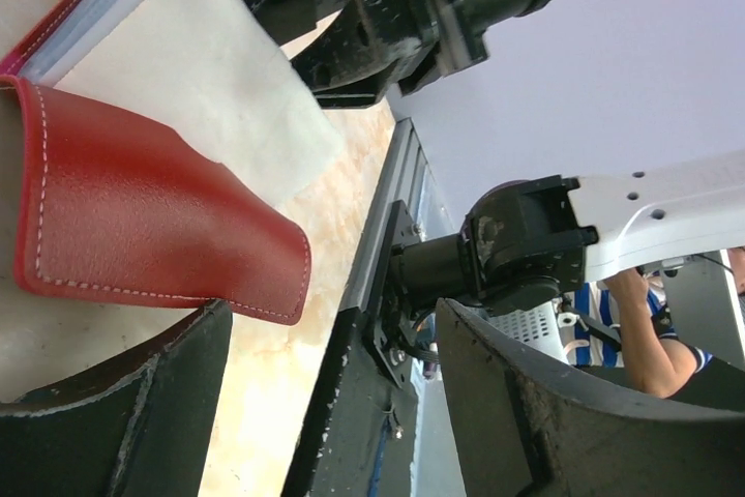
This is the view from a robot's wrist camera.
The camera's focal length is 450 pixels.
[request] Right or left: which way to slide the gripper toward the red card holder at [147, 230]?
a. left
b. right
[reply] a.
